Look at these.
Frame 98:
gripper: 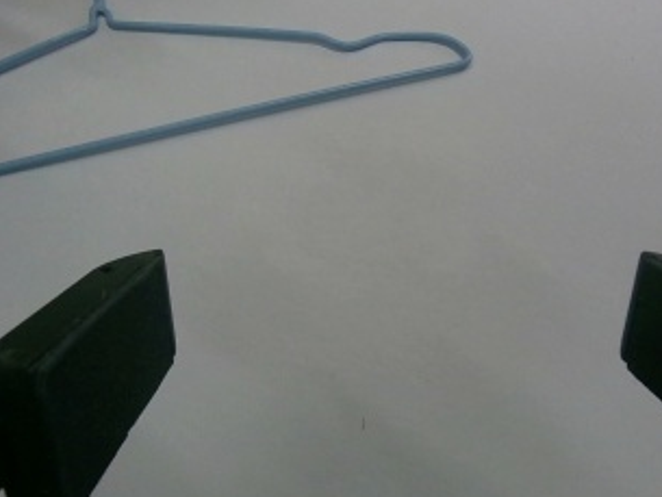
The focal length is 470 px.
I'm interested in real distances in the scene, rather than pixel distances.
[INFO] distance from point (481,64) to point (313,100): 100 millimeters.
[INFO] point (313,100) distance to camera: 254 millimeters.
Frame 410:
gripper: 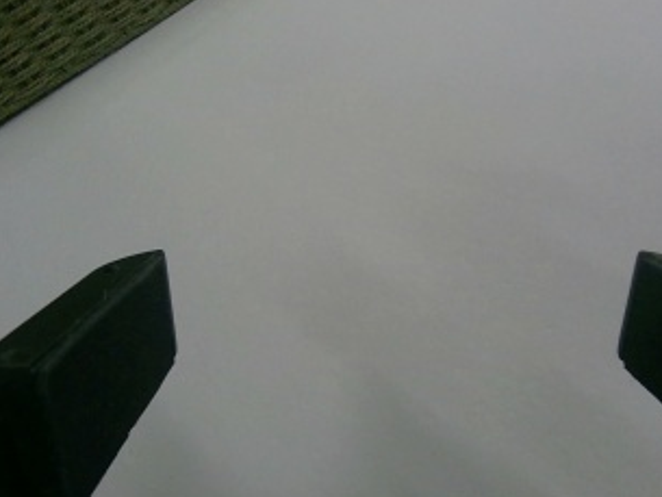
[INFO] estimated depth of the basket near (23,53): 341 millimeters.
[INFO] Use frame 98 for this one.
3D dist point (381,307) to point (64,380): 141 millimeters.
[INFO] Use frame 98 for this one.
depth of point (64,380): 62 millimeters.
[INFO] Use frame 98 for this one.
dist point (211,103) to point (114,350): 206 millimeters.
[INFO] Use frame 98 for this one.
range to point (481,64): 268 millimeters.
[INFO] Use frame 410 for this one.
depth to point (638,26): 270 millimeters.
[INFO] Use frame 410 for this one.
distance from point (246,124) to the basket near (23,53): 181 millimeters.
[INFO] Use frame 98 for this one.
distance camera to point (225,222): 215 millimeters.
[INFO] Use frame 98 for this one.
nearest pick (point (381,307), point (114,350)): Point (114,350).
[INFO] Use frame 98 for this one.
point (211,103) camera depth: 254 millimeters.
